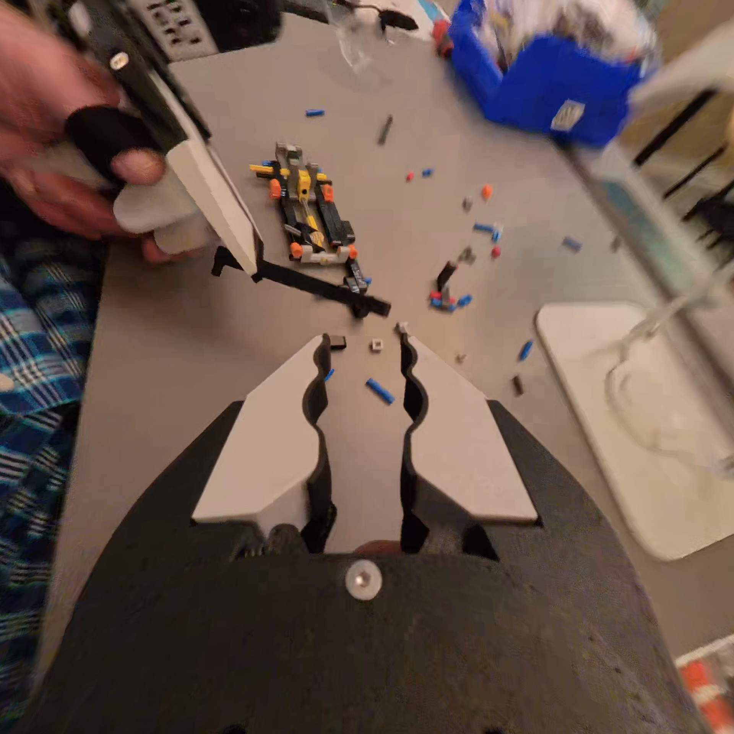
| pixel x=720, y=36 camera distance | 25.4 cm. |
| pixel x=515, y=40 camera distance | 44.5 cm. |
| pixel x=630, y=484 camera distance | 24.8 cm. |
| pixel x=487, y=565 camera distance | 5.1 cm. |
